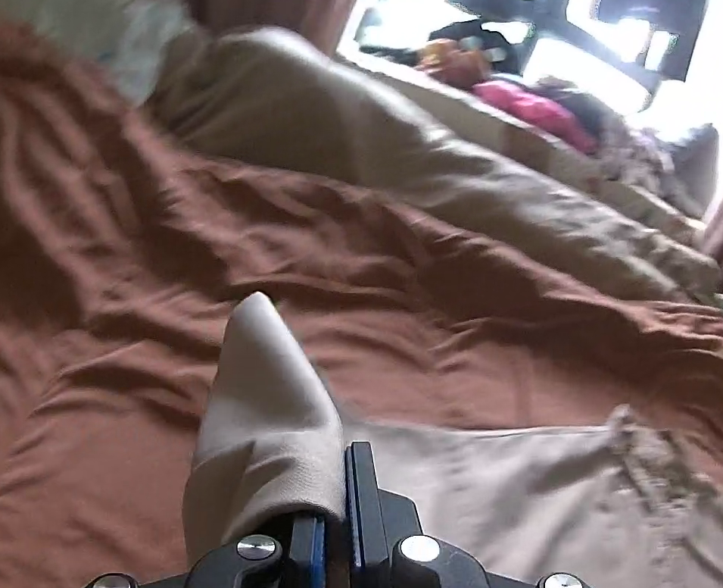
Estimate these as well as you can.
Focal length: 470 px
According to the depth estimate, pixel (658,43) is 149.8 cm from the camera.
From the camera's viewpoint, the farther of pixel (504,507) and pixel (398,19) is pixel (398,19).
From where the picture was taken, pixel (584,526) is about 39.9 cm away.
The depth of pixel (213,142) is 73.9 cm.
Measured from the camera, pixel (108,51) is 64.5 cm away.
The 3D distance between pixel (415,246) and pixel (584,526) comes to 44.0 cm.
